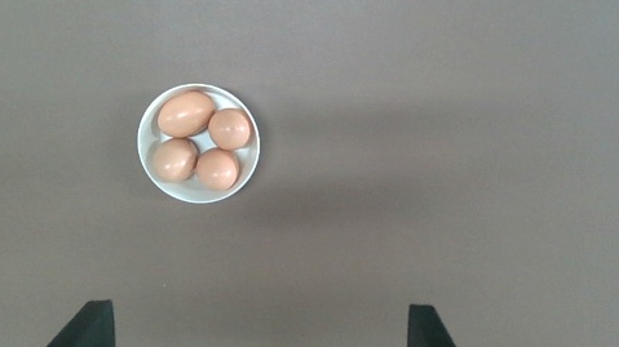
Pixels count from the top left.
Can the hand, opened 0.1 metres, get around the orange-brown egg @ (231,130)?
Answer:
Yes
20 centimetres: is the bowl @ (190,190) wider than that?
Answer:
No
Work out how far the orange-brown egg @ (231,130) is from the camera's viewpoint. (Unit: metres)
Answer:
Around 0.480 metres.
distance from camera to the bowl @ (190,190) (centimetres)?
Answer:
About 50.1 centimetres from the camera.
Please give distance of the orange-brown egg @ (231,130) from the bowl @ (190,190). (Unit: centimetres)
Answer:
roughly 7.7 centimetres
